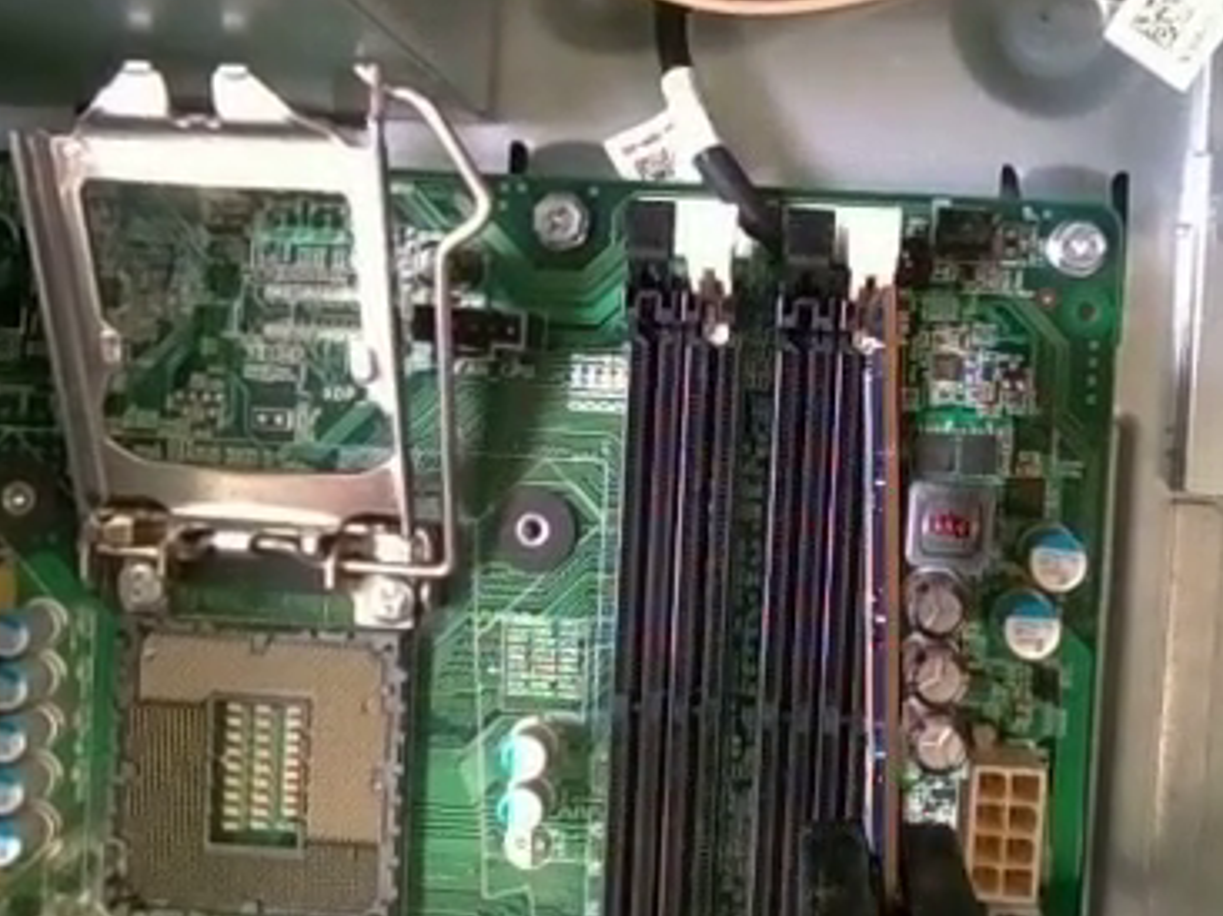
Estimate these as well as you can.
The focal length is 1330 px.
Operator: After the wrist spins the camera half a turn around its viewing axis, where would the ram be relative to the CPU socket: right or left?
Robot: left
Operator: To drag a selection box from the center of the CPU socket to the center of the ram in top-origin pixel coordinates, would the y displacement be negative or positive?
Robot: negative
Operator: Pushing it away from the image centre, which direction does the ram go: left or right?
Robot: right
